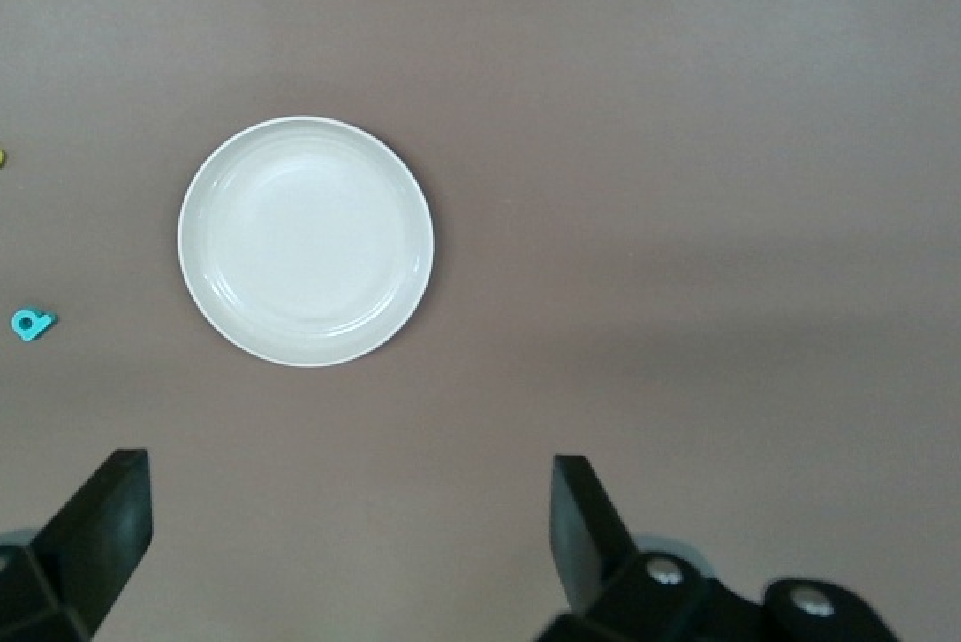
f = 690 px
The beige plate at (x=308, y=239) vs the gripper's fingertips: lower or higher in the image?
higher

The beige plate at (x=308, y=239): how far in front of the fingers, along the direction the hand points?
approx. 39.1 centimetres

